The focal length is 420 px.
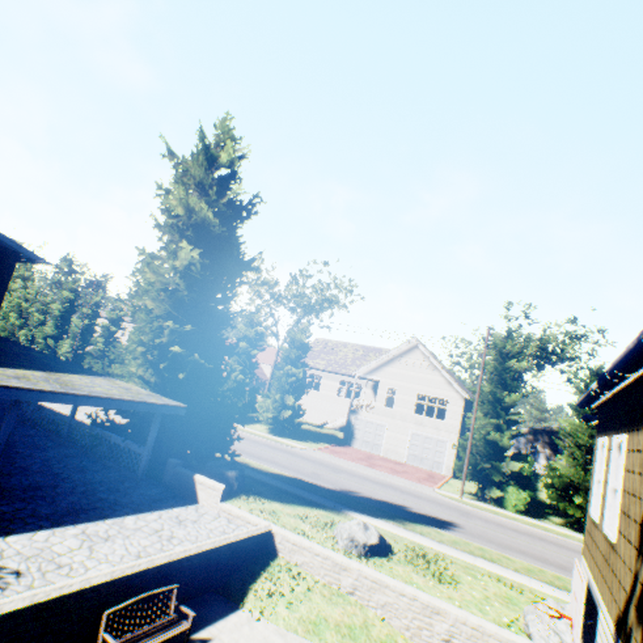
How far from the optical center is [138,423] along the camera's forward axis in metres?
16.8

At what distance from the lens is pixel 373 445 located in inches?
1554

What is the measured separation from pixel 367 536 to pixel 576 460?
2184 centimetres

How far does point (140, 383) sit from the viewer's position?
1637cm

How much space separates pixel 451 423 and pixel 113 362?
1578 inches

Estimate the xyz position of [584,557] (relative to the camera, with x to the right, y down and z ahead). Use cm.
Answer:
(557, 502, 937)

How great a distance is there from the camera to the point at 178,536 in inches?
440

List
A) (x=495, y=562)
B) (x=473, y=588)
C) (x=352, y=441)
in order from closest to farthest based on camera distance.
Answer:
(x=473, y=588)
(x=495, y=562)
(x=352, y=441)

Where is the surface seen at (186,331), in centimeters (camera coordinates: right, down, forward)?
(-553, 43, 1672)

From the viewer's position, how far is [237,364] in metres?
42.1

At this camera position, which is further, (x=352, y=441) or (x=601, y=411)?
(x=352, y=441)

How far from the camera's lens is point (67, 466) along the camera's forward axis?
14463mm

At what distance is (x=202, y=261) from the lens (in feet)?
54.4

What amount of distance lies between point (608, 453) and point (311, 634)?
7685mm

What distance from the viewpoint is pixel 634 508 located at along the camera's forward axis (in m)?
5.69

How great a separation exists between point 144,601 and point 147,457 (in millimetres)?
7181

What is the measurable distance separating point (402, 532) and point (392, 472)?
16.8 m

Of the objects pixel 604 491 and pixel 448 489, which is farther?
pixel 448 489

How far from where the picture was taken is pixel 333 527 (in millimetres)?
15621

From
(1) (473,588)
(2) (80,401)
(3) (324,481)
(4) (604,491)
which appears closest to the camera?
(4) (604,491)

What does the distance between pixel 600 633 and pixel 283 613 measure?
683 centimetres

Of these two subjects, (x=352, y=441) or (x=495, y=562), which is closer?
(x=495, y=562)

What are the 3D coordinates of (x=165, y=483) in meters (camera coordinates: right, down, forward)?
(-5.73, 5.93, 15.00)
